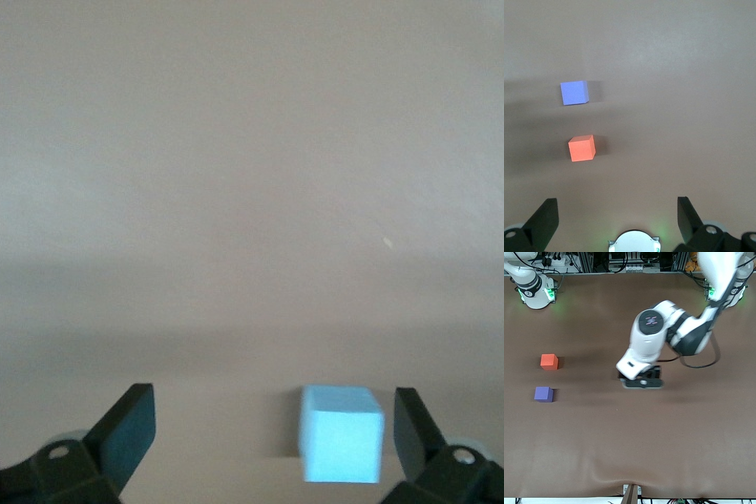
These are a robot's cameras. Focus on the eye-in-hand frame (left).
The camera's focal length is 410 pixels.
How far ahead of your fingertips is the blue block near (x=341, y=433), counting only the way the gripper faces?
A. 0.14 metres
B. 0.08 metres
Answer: A
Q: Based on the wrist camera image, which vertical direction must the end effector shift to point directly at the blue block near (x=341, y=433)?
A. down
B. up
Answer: A
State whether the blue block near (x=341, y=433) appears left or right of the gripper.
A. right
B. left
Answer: A
